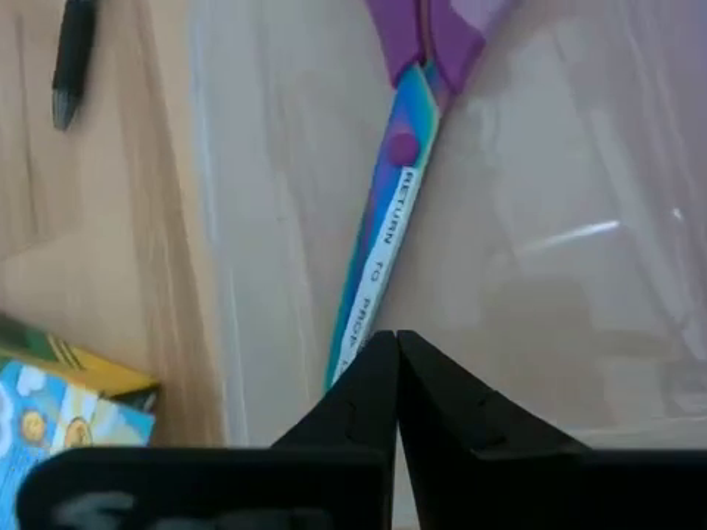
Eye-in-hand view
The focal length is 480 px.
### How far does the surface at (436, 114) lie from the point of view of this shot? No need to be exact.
I'd estimate 14 centimetres.

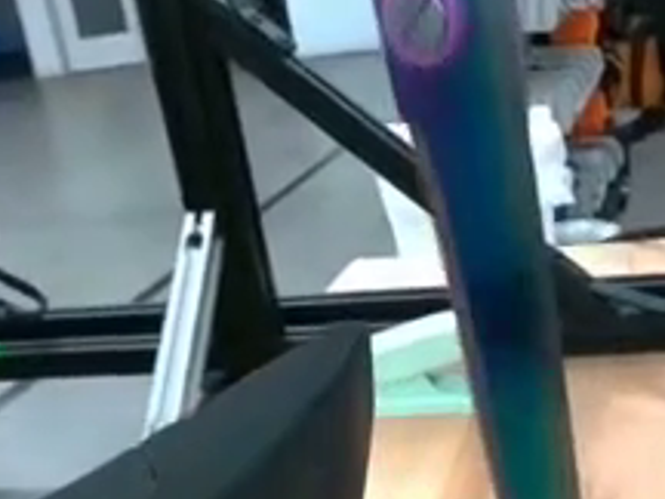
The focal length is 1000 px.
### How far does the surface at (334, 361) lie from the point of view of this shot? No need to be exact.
I'd estimate 10 centimetres.

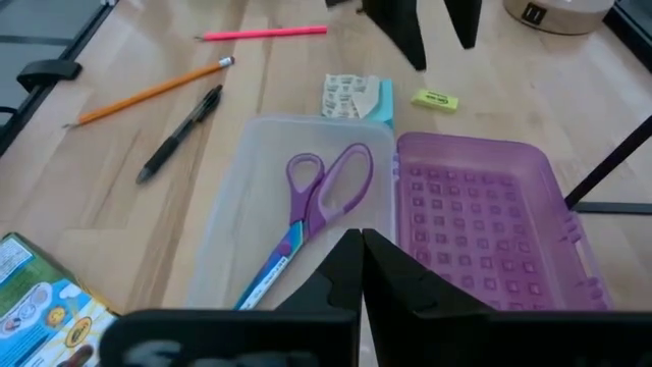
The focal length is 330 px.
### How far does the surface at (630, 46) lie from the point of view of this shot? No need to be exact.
I'd estimate 45 centimetres.

